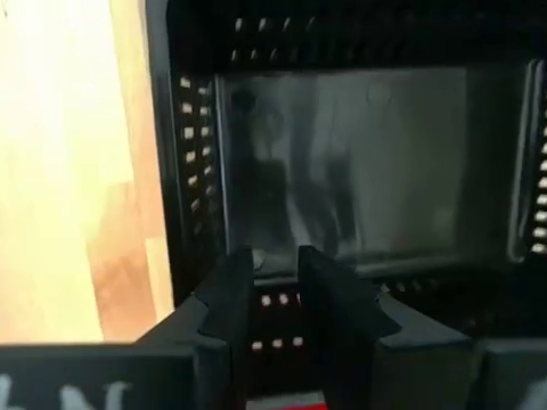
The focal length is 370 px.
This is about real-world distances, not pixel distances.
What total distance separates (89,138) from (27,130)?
0.149ft

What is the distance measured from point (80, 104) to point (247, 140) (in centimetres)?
13.0

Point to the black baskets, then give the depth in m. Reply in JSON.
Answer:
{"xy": [370, 171], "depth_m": 0.311}

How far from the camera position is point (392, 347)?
0.057m

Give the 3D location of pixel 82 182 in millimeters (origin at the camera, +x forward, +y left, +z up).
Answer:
(278, 149, 17)

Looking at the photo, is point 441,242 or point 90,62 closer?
point 90,62

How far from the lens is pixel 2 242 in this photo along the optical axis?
27.5 cm

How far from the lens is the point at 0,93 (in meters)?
0.257

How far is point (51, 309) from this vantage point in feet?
0.955

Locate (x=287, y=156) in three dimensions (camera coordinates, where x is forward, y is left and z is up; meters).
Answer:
(0.294, -0.011, 0.038)

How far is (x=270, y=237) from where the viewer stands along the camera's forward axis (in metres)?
0.304

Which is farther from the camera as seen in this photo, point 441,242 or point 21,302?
point 441,242

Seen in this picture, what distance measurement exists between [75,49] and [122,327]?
0.734 feet

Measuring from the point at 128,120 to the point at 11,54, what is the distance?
94mm

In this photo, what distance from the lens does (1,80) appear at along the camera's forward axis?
0.840 feet

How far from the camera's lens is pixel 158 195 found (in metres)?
0.291

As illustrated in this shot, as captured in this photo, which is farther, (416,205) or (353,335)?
(416,205)

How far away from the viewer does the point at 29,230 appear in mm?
277
